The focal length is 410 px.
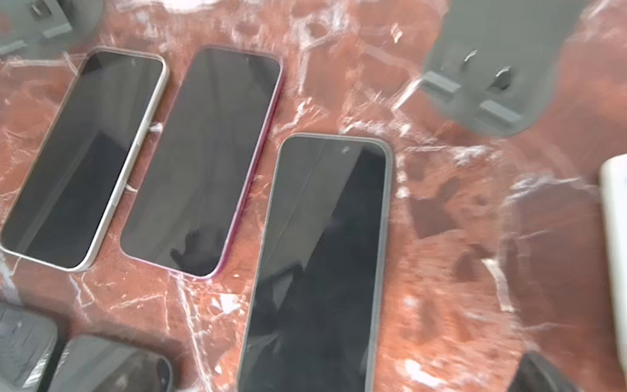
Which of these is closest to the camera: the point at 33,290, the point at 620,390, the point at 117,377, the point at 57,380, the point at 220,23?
the point at 117,377

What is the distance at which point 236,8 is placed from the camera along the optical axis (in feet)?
1.036

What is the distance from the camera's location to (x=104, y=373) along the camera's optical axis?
10.04 inches

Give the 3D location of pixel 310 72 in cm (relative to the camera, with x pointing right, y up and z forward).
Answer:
(-0.2, 8.5, 29.0)

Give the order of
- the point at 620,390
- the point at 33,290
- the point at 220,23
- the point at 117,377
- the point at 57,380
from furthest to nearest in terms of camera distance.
the point at 220,23, the point at 33,290, the point at 57,380, the point at 620,390, the point at 117,377

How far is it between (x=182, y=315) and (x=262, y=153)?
0.341 ft

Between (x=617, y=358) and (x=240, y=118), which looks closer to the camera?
(x=617, y=358)

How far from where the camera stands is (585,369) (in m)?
0.216

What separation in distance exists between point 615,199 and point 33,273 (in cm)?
35.9

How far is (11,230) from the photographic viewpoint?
0.941 ft

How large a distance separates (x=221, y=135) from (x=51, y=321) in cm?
14.3

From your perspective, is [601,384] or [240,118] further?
[240,118]

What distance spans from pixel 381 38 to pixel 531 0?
4.83 inches

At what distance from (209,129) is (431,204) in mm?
154

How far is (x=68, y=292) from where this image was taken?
277mm

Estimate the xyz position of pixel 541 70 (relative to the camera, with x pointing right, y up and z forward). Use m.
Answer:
(0.116, 0.060, 0.198)

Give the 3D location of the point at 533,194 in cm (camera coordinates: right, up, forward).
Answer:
(13.1, 0.2, 24.2)

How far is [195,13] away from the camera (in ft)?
1.055

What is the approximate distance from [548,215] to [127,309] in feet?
0.845

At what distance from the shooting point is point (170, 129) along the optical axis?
0.287m

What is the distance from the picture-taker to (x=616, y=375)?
8.39 inches

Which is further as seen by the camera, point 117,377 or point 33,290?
point 33,290

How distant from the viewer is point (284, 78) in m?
0.292
